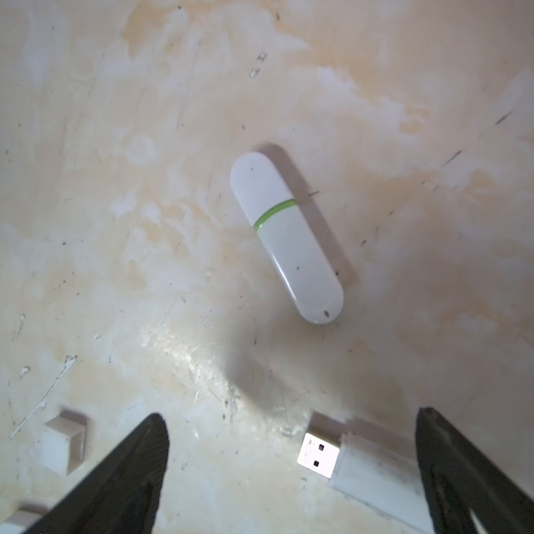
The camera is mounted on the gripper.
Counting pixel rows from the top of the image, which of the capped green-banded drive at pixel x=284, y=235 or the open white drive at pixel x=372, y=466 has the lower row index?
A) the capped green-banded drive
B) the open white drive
A)

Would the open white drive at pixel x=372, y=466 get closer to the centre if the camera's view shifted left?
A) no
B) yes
A)

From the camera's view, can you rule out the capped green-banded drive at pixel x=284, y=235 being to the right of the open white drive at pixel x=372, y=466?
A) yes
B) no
A)

